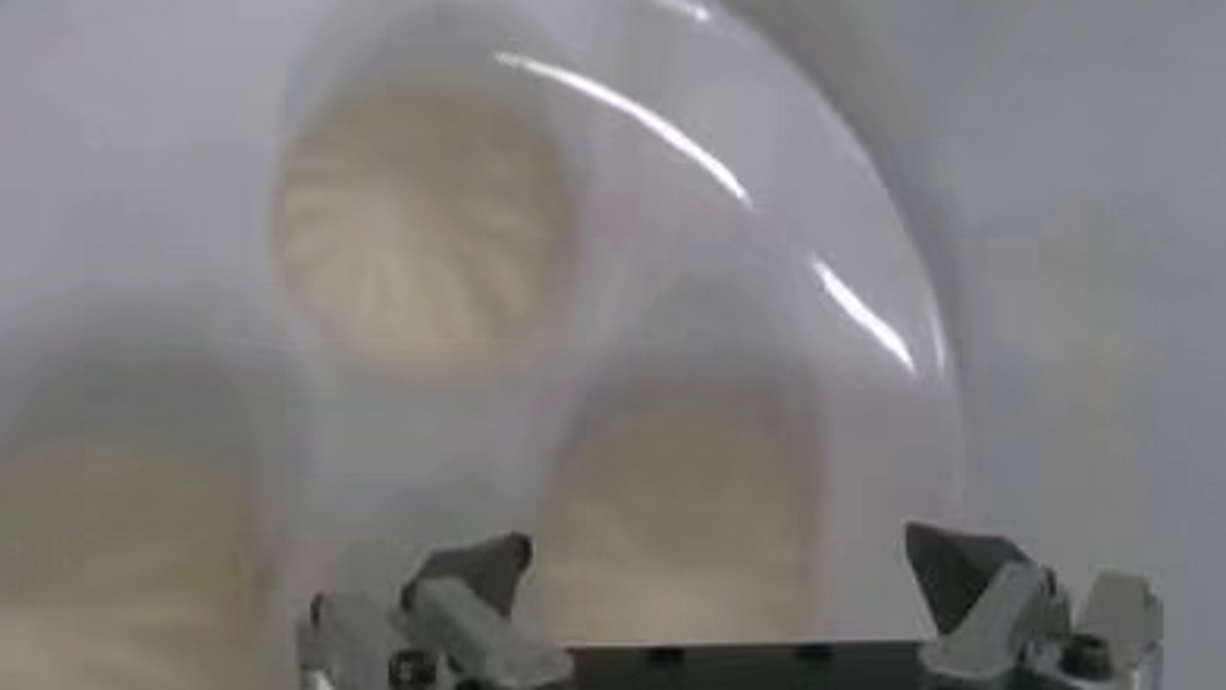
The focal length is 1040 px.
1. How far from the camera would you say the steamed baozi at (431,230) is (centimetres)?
26.6 centimetres
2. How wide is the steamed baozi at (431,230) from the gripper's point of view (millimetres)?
76 millimetres
